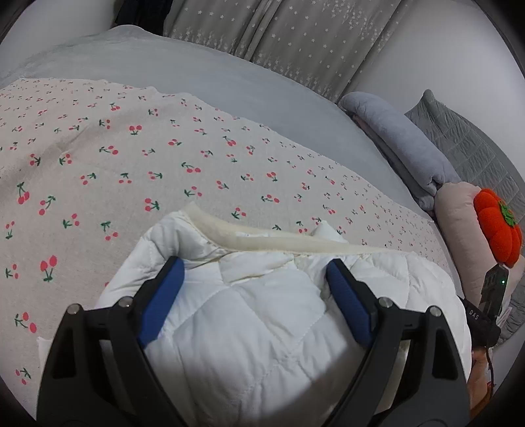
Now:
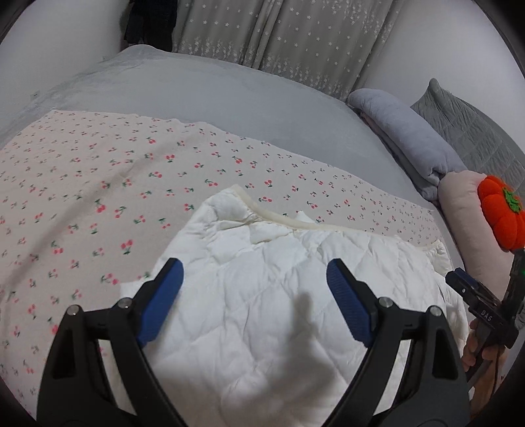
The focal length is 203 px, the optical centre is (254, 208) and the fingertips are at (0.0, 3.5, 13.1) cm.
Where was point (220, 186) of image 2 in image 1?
[204, 174]
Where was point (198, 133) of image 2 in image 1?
[178, 104]
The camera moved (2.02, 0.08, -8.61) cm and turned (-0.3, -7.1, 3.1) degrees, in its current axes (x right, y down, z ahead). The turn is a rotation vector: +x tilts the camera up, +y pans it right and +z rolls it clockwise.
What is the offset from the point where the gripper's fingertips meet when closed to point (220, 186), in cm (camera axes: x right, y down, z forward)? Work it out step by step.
In image 1: (204, 174)
Lens distortion: too large to triangulate
Depth by eye ≈ 23.9 cm
Right of the camera = (x - centre x) × depth / focal length = (220 - 254) × 23.9 / 203 = -4.0 cm
Down from the camera = (y - centre y) × depth / focal length = (186 - 208) × 23.9 / 203 = -2.6 cm
Offset = (right, down, depth) - fingertips = (-4.0, -2.6, 23.9) - (0.0, 3.5, 13.1) = (-4.0, -6.1, 10.8) cm
Would the fingertips close on that exact spot? no
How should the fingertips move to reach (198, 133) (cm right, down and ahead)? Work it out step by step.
In image 1: (178, 104)
Lens distortion: too large to triangulate
Depth by eye ≈ 30.0 cm
Right of the camera ≈ -9.1 cm
Down from the camera ≈ -12.0 cm
Offset = (right, down, depth) - fingertips = (-9.1, -12.0, 30.0) - (0.0, 3.5, 13.1) = (-9.1, -15.5, 16.9) cm
Would the fingertips close on that exact spot? no
